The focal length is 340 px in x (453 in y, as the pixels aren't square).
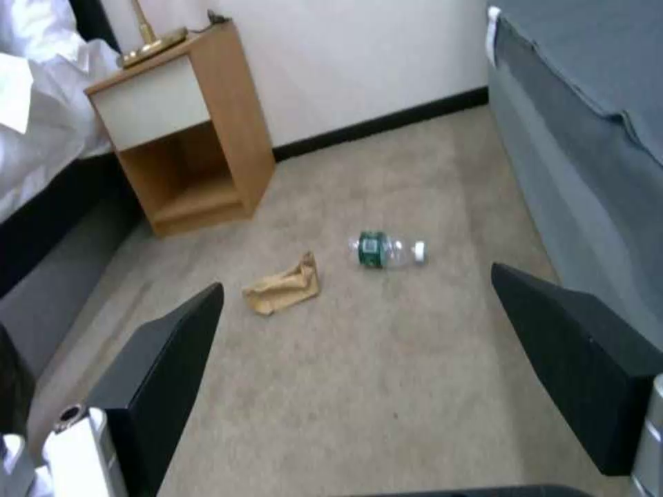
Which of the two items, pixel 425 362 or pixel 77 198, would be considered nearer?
pixel 425 362

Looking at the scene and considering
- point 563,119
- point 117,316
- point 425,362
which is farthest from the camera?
point 117,316

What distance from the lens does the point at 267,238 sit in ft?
3.37

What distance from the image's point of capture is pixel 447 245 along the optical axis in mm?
775

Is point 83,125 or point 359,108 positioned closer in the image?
point 83,125

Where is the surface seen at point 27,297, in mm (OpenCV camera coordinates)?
(-821, 108, 907)

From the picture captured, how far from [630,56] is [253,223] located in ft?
3.09

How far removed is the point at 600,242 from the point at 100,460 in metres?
0.44

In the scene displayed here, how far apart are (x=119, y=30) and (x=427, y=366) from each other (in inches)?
54.67

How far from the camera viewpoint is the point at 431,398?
54.8 centimetres

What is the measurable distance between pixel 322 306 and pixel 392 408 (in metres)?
0.26

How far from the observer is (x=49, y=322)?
3.141 ft

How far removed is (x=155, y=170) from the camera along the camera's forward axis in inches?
48.83

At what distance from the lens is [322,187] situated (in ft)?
3.72

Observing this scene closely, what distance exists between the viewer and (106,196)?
1.26m

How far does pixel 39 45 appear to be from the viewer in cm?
105.4

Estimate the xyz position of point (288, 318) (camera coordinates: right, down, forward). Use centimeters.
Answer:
(-9.8, 12.6, 77.3)

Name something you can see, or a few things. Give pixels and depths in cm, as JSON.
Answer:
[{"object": "bottle", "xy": [385, 249], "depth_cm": 76.7}, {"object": "paper", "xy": [283, 290], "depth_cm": 79.4}]
